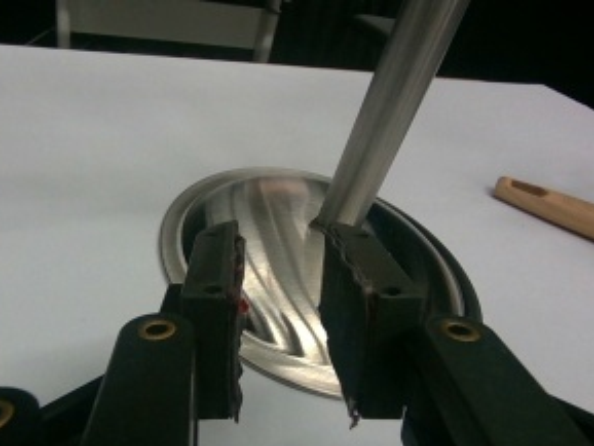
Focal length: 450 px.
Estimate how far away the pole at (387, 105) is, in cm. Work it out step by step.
Physical size ≈ 1.7 cm
Edge pixels: (366, 96), (411, 116)
Apparent size = sqrt((411 - 366)^2 + (116 - 96)^2) = 49 px
Depth = focal length * physical size / apparent size = 450 * 1.7 / 49 = 15.6 cm
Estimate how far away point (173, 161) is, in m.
0.24
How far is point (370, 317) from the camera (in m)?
0.07
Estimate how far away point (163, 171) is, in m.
0.24
